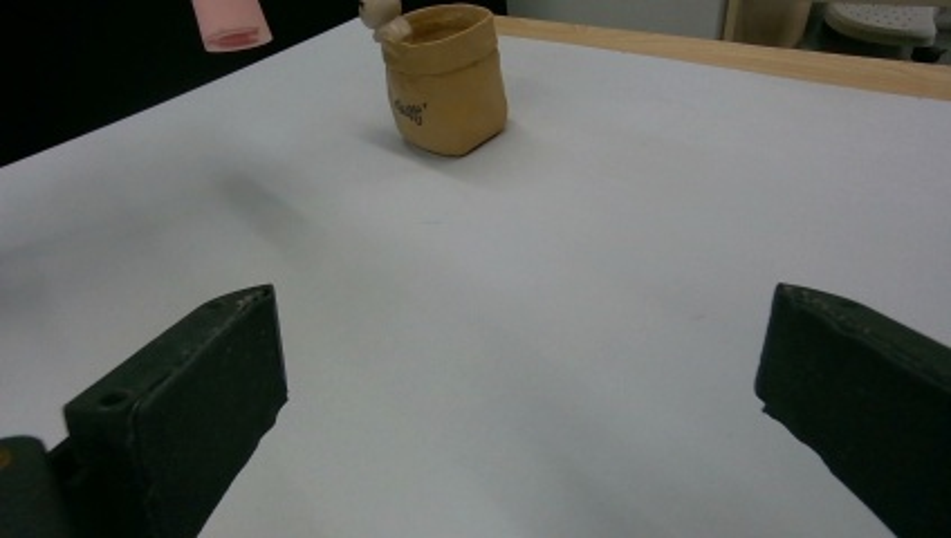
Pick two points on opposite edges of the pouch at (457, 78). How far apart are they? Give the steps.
True size: about 7.3 cm
Edges: (388, 90), (498, 72)
Size in pixels = sqrt((498 - 388)^2 + (90 - 72)^2) = 111 px
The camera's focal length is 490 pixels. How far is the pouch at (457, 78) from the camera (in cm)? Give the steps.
Distance from the camera = focal length * true size / size in pixels = 490 * 7.3 / 111 = 32.2 cm
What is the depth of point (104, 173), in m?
0.42
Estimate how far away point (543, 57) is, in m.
0.43
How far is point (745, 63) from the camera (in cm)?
39.3
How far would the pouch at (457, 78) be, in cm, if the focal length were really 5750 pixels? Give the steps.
Distance from the camera = focal length * true size / size in pixels = 5750 * 7.3 / 111 = 378.2 cm
